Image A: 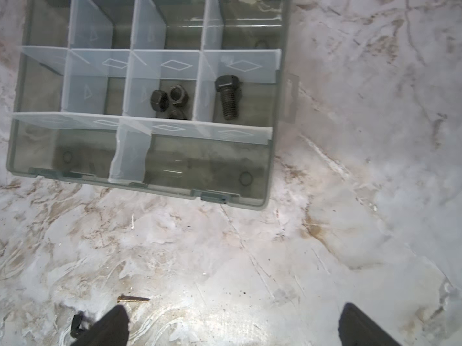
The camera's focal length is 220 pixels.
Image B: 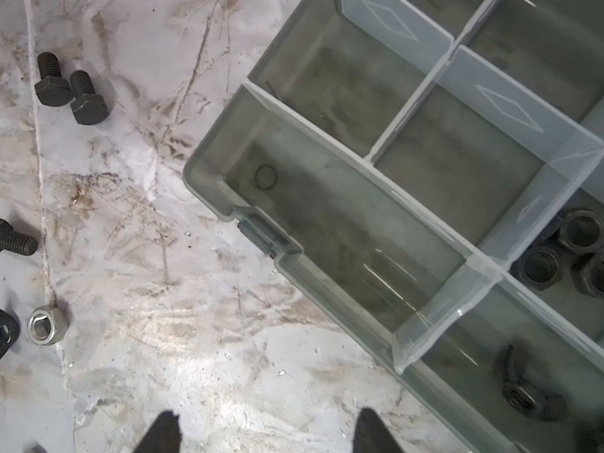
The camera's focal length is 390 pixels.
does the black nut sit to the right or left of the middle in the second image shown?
Right
